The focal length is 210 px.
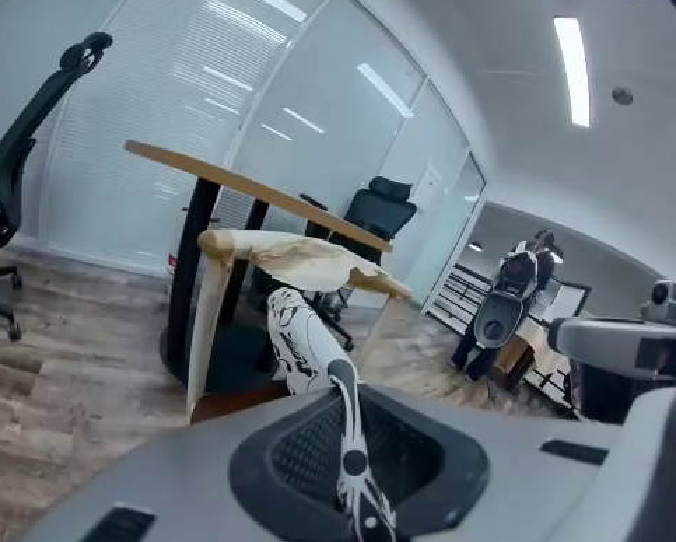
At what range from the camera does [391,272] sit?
2216 mm

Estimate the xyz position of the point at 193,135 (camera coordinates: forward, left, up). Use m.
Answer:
(0.903, 0.776, 0.737)

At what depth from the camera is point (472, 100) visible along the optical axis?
5.753ft

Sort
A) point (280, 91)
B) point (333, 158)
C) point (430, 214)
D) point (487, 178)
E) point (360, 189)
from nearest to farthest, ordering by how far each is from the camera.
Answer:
point (280, 91), point (333, 158), point (360, 189), point (430, 214), point (487, 178)

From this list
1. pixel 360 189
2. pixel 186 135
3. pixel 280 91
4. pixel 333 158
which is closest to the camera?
pixel 186 135

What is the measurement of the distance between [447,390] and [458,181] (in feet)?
7.284

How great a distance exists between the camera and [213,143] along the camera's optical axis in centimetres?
98.0

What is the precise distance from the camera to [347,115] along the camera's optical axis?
127.8 centimetres

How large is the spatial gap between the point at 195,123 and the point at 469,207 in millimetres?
3070

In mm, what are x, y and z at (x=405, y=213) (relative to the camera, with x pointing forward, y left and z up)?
(1310, -434, 375)

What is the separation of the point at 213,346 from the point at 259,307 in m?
0.454

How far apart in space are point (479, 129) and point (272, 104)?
241.9 centimetres

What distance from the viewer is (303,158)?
4.179 feet

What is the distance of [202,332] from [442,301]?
348.6 centimetres

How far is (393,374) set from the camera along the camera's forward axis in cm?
125.3

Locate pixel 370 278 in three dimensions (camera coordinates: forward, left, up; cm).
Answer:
(35.8, -5.5, -1.2)

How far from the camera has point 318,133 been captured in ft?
4.080

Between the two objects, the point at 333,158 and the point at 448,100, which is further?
the point at 448,100

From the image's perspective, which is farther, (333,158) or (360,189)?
(360,189)

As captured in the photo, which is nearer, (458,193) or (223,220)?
(223,220)

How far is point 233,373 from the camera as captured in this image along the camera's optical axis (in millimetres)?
768

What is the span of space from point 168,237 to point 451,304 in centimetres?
354.5

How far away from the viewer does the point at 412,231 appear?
6.914ft
